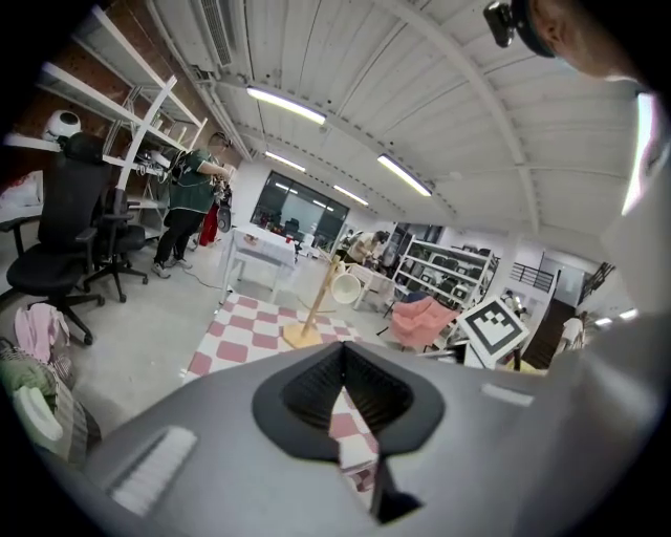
[request] How far is the surface at x=203, y=318 located from the white table at x=263, y=252? I need it in centimeters. Roughly is fine. Don't use digits.
[reply] eighty-one centimetres
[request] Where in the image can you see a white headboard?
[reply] not in the image
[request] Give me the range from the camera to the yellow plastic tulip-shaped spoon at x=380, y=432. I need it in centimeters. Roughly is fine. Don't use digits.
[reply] not in the image
[request] How far away does the surface at x=285, y=199 sit from the point where this was shot? I need it in centimeters. Roughly is fine. Don't use digits.
[reply] four hundred seventy-five centimetres
